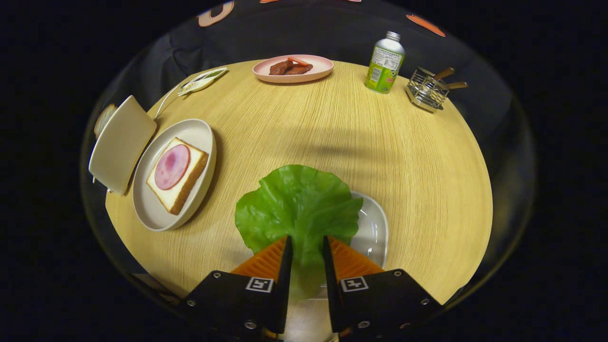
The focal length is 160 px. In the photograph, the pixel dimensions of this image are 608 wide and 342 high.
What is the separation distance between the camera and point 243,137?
8.28 inches

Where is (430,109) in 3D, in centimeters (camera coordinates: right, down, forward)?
(27.0, -17.4, 23.3)

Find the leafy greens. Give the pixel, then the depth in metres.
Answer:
(297, 204), 0.141 metres

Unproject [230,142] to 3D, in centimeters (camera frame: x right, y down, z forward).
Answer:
(-11.8, -6.0, 20.8)

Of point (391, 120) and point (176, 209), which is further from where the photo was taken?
point (391, 120)

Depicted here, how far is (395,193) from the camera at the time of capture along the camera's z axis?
0.561ft

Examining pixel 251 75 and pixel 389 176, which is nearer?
pixel 389 176

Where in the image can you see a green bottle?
[384, 64]

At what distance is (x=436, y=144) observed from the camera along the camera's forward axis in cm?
20.8

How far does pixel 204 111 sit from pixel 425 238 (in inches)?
18.11

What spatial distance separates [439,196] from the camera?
16.6cm

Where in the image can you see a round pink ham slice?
(172, 166)

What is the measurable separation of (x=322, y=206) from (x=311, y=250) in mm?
47

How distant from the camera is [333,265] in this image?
0.290 ft

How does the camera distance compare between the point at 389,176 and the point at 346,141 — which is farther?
the point at 346,141

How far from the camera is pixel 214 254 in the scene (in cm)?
14.1

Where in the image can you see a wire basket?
(427, 90)

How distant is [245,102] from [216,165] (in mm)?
157

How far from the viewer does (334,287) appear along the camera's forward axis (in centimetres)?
6.7

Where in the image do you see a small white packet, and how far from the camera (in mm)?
[201, 80], 313 mm

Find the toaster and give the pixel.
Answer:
(124, 146)

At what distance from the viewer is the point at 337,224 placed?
13.9cm

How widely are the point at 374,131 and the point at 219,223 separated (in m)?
0.256
